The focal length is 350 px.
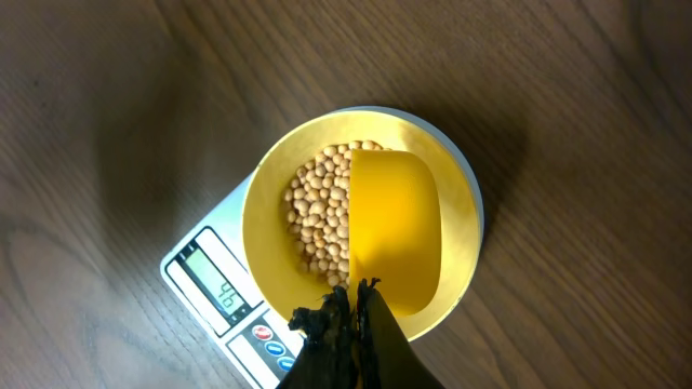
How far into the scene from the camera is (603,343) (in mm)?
240

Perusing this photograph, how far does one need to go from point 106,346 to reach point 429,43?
347 mm

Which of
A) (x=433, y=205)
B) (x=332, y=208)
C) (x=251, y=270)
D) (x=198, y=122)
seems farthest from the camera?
(x=198, y=122)

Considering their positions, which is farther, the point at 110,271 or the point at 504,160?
the point at 110,271

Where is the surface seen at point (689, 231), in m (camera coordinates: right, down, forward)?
(0.229, 0.026, 0.230)

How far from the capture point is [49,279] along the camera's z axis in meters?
0.290

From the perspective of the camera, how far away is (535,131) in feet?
0.779

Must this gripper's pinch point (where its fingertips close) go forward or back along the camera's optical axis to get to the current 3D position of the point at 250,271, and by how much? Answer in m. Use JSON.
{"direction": "forward", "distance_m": 0.085}

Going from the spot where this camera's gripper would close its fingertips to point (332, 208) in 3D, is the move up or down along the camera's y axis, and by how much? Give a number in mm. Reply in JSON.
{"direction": "up", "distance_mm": 26}

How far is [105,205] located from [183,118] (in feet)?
0.319

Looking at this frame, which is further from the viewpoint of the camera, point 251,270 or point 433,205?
point 251,270

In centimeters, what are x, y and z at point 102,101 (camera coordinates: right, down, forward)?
(-19.0, -7.2, 27.5)

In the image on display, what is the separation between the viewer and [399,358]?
6.2cm

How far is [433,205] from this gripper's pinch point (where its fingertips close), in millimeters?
51

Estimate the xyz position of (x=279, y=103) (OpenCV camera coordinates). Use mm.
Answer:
(-46, -66, 258)

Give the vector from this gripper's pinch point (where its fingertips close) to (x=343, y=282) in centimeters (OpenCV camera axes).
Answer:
(0.1, 1.9, 11.6)

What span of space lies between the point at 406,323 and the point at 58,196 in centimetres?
29.2

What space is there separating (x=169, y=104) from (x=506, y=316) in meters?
0.294

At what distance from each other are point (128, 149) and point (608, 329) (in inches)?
14.79

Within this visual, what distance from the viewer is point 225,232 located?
0.807 ft

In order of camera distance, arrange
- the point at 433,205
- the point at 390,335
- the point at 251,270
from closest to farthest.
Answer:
the point at 390,335, the point at 433,205, the point at 251,270

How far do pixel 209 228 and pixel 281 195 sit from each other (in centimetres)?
7.7

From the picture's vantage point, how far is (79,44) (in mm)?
275

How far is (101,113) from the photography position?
0.905 feet

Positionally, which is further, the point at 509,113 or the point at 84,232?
the point at 84,232

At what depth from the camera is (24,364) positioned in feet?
0.976

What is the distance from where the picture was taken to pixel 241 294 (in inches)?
9.82
